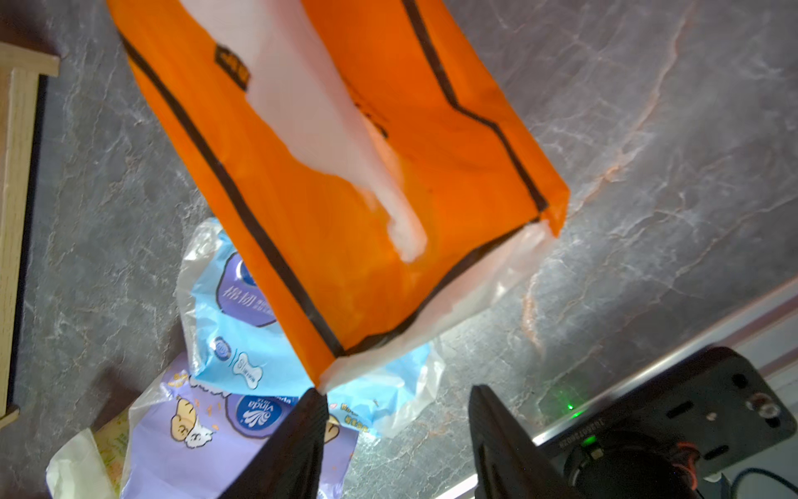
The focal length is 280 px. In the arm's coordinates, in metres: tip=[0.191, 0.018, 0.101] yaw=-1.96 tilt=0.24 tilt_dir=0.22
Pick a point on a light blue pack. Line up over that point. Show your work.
Light blue pack: at (242, 302)
Going straight down, the gripper lands at: (416, 285)
Offset right in the image ≈ -0.099 m
Offset up in the image ≈ 0.001 m
Image right, in the arm's axes = (cos(yaw), sin(yaw)) = (cos(-1.96), sin(-1.96)) = (-0.379, -0.925)
Image up, in the arm's axes = (-sin(yaw), cos(yaw)) = (0.925, -0.379)
Move = offset right * image right + offset up * image up = -0.099 * (-0.379, -0.925) + 0.001 * (0.925, -0.379) = (0.038, 0.091) m
Target = tip + move = (0.191, 0.018) + (0.038, 0.091) = (0.229, 0.109) m
Length of the move = sqrt(0.038^2 + 0.091^2) = 0.099 m
Lined up before moving (within 0.02 m)? 0.099 >= 0.02, so no
